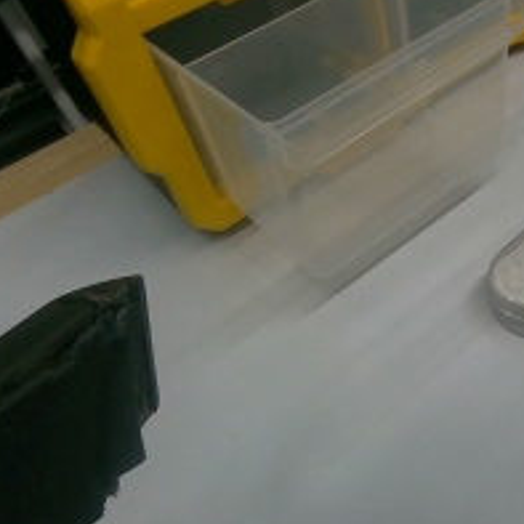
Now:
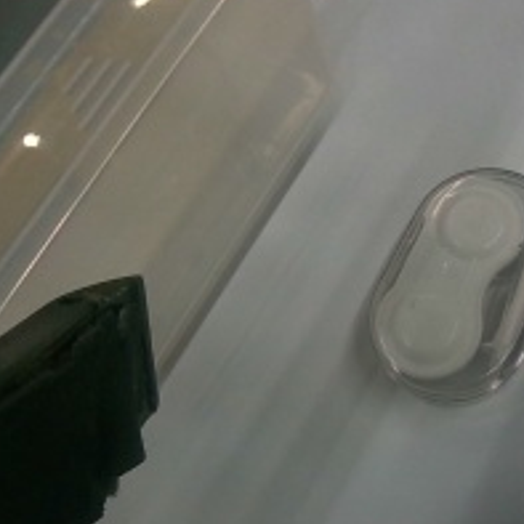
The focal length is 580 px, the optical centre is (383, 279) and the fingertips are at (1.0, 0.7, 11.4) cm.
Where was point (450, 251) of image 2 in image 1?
out of view
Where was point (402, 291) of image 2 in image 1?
[515, 257]
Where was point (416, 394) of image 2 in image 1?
[505, 326]
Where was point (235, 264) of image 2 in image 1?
[407, 240]
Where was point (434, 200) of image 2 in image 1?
out of view
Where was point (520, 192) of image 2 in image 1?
out of view
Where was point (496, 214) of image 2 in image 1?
out of view
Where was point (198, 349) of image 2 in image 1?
[370, 278]
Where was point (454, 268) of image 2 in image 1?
out of view
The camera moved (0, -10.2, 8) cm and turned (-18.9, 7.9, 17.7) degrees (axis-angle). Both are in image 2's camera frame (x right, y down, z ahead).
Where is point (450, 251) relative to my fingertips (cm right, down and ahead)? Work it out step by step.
Match in image 1: out of view, so can't triangulate
Depth ~ 15.2 cm
Right of the camera = (x - centre x) * depth / focal length = (450 - 383) * 15.2 / 580 = 1.8 cm
Down from the camera = (y - centre y) * depth / focal length = (251 - 279) * 15.2 / 580 = -0.7 cm
From the fingertips = (right, down, depth) - fingertips = (1.8, -0.7, 15.2) - (1.0, 0.7, 11.4) = (0.8, -1.4, 3.8) cm
Between the fingers? no
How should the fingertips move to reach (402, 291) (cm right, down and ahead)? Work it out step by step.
Match in image 1: (515, 257)
Lens distortion: small
Without the rotation = (515, 257) rotated by (18.9, -7.9, -17.7) degrees = (396, 31)
Disparity in y = 31 - 291 = -260 px
Pixels from centre = 31 - 279 = -248 px
Depth = (focal length * move down - pixels from centre * move ahead) / disparity = (580 * (-10.2) - (-248) * 8) / (-260) = (-5916 - (-1984)) / (-260) = -3932 / (-260) = 15.1 cm
Right of the camera = (x - centre x) * depth / focal length = (402 - 383) * 15.1 / 580 = 0.5 cm
Down from the camera = (y - centre y) * depth / focal length = (291 - 279) * 15.1 / 580 = 0.3 cm
From the fingertips = (right, down, depth) - fingertips = (0.5, 0.3, 15.1) - (1.0, 0.7, 11.4) = (-0.5, -0.4, 3.7) cm
Between the fingers? no
